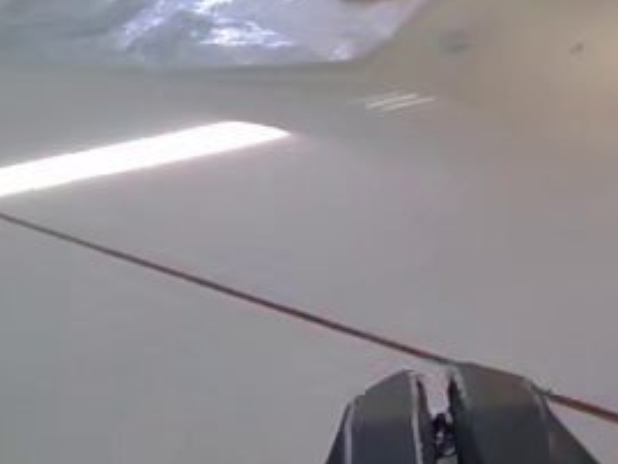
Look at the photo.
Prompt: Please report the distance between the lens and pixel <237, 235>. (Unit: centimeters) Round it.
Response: Around 33cm.

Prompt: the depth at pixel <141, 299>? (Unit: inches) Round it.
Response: Around 12in.

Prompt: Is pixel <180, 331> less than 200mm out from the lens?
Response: Nope.

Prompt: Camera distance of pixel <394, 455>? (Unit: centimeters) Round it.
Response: Around 8cm.

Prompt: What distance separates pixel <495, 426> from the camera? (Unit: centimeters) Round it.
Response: Around 8cm.

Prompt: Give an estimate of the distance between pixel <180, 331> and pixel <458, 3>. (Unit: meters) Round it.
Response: Around 0.25m.

